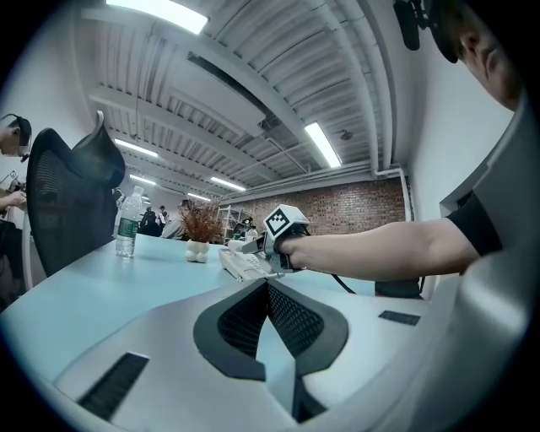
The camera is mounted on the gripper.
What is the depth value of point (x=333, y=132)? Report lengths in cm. Looks like 205.4 centimeters.
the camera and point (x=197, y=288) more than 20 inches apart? No.
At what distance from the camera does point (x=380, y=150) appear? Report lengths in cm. Somewhere near 202.9 centimeters.
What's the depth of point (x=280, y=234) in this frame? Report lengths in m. Approximately 0.283 meters.
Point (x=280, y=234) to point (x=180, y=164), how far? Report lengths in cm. Best guess: 399.4 centimeters.
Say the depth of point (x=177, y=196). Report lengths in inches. Estimated at 166.2 inches.
